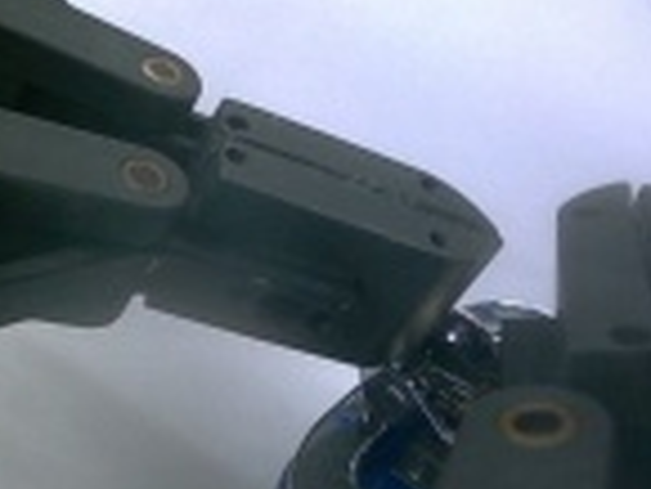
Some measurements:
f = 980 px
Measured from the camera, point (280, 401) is 17.3 cm away.
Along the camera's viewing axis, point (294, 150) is 12.3 cm out.
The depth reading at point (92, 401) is 17.9 cm.
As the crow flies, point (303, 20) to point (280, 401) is 11.7 cm.
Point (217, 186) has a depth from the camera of 11.4 cm.
